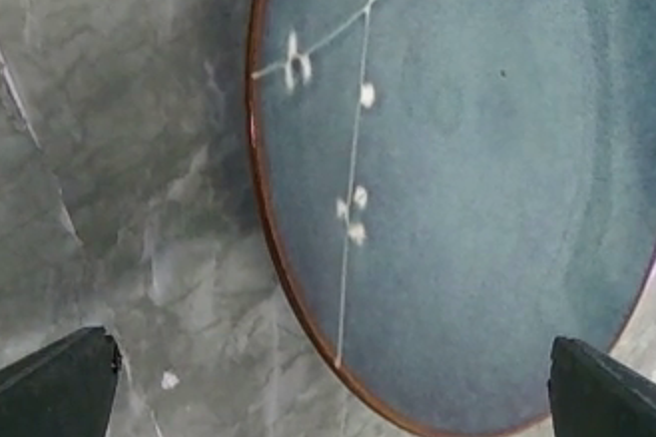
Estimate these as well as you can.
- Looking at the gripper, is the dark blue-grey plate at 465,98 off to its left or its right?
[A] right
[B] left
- A
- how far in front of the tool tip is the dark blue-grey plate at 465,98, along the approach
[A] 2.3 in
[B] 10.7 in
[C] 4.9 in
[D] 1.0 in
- C
